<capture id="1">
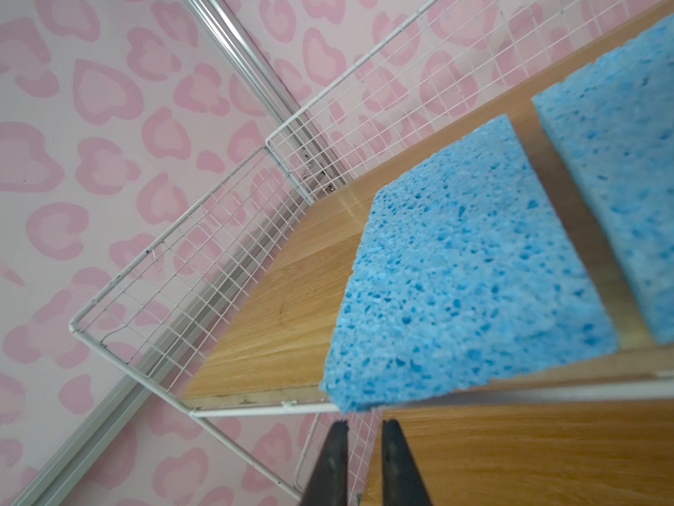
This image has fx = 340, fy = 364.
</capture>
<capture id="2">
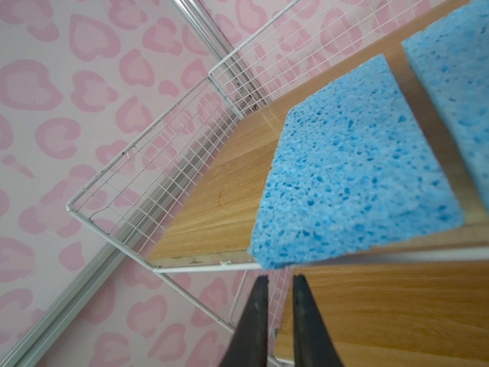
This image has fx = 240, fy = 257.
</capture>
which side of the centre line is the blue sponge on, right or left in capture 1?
Right.
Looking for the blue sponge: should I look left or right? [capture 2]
Right.
